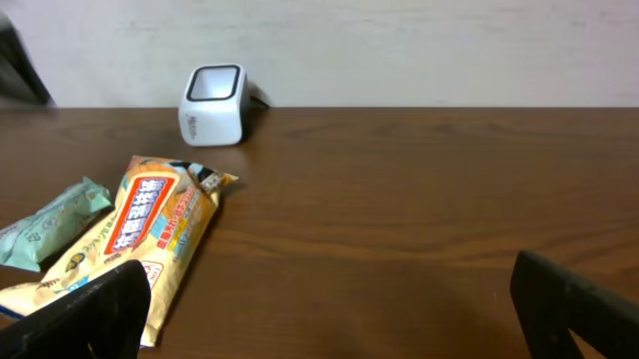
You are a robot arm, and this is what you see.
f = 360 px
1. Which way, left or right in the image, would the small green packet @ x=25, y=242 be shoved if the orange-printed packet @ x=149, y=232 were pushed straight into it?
left
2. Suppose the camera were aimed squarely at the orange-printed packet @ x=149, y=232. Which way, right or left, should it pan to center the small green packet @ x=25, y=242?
left
